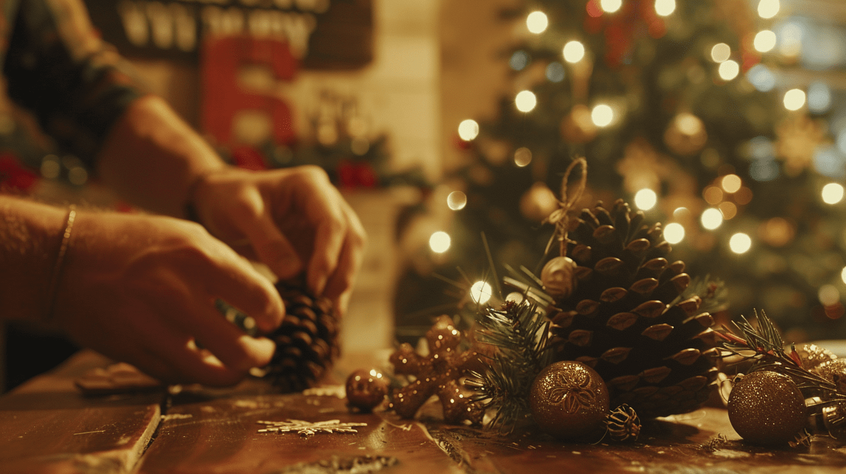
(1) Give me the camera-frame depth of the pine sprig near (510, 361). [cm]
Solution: 38.3 cm
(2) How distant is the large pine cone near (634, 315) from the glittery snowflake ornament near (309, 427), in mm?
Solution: 177 mm
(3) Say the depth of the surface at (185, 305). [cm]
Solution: 44.7 cm
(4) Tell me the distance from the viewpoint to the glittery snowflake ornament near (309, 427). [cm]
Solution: 36.5 cm
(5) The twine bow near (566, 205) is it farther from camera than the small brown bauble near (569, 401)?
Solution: yep
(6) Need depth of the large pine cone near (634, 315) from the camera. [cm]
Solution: 36.0 cm
